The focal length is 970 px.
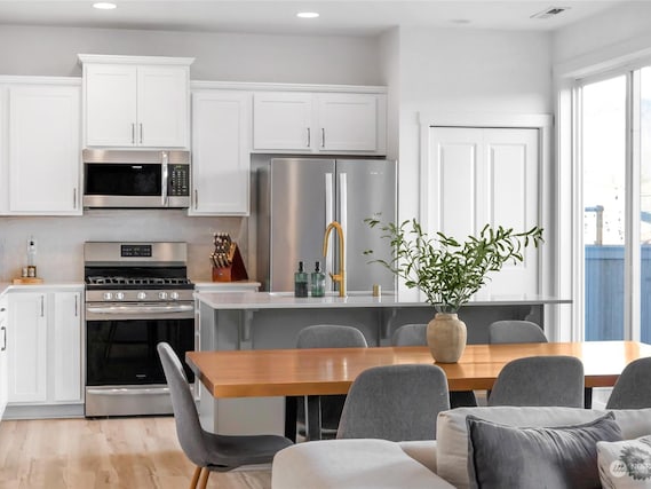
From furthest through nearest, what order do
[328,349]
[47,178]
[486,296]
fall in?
[47,178] > [486,296] > [328,349]

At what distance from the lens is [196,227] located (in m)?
6.86

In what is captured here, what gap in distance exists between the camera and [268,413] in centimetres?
464

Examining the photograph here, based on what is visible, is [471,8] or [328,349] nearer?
[328,349]

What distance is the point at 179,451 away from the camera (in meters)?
5.24

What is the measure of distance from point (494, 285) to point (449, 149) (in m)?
1.00

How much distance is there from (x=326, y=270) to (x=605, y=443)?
423cm

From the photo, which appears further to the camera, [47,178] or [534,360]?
[47,178]

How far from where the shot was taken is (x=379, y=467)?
6.82 feet

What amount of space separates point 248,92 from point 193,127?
44cm

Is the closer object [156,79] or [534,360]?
[534,360]

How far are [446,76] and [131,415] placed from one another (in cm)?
307

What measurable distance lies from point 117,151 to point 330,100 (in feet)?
4.84

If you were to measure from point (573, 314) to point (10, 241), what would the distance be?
3.87 m

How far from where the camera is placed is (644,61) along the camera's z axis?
230 inches

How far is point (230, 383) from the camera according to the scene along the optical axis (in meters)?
3.17

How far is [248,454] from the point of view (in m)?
3.41

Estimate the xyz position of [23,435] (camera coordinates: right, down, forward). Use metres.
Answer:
(-1.75, 1.11, 5.67)

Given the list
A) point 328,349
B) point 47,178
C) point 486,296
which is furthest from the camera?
point 47,178

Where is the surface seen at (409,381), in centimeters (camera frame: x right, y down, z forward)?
(26, 43, 307)

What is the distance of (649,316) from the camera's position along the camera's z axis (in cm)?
581

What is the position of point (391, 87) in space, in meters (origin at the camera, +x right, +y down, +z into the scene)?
(0.46, -1.08, 6.70)

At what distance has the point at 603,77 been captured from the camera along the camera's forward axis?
6.31m
